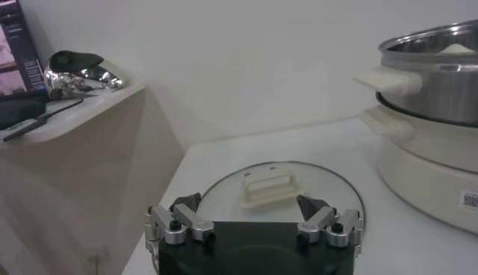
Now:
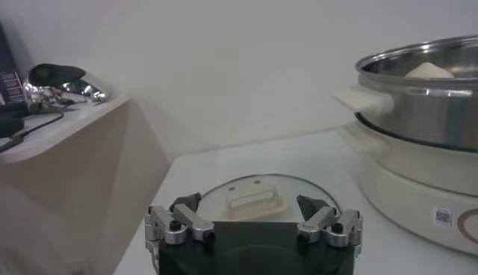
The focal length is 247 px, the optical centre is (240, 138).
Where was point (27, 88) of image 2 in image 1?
[48, 75]
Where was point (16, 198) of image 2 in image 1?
[37, 183]
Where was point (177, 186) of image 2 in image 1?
[192, 172]
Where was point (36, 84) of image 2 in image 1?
[57, 70]
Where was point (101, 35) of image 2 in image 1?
[118, 22]
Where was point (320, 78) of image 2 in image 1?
[337, 66]
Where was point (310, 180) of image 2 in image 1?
[327, 167]
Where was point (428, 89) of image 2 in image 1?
[460, 65]
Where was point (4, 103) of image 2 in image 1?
[26, 90]
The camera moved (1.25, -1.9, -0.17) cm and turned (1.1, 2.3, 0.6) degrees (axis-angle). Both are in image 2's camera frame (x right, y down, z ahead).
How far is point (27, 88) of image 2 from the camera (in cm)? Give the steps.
Same point in image 1: (48, 75)
Lens distortion: small
Corrected for the turn = (48, 75) rotated by (-1.1, -2.3, -0.6) degrees = (32, 80)
Parallax in y = 80 - 88 = -8 px, too small to triangulate
Estimated depth ~ 58.7 cm
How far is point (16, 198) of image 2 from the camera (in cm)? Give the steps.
Same point in image 1: (37, 183)
Lens distortion: small
Corrected for the turn = (37, 183) rotated by (-1.1, -2.3, -0.6) degrees = (20, 192)
Parallax in y = 192 - 198 = -6 px, too small to triangulate
Estimated depth ~ 80.7 cm
